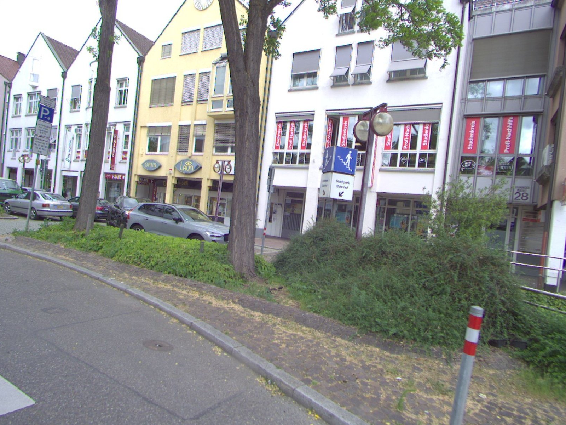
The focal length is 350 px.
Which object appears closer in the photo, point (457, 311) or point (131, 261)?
point (457, 311)

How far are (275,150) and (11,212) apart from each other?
1472 centimetres

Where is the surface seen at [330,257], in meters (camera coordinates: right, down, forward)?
(1.09, 0.99, 8.04)

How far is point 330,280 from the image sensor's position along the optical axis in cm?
677

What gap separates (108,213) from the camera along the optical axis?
1996cm

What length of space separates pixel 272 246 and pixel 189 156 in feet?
33.6

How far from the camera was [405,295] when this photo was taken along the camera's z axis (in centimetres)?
508

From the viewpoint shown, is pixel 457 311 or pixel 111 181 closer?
pixel 457 311

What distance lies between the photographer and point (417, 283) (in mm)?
5158

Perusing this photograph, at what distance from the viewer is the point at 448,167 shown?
15.8 meters

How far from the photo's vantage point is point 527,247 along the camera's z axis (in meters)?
16.4

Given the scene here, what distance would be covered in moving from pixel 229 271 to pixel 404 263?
129 inches

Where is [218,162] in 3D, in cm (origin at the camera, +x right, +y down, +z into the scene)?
(-361, -269, 1944)

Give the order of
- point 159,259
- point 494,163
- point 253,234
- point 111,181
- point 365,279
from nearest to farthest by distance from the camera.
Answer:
point 365,279 → point 159,259 → point 253,234 → point 494,163 → point 111,181

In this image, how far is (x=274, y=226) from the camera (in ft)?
74.9

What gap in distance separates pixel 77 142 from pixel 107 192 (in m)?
4.81

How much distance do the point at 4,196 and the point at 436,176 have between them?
23497mm

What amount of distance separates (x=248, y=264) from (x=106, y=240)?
424 centimetres

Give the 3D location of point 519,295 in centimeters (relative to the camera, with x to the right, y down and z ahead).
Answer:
(304, 103, 457)

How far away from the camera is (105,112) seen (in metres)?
10.5

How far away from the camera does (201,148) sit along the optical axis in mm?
26809

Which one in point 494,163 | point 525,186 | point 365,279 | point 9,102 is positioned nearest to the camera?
point 365,279
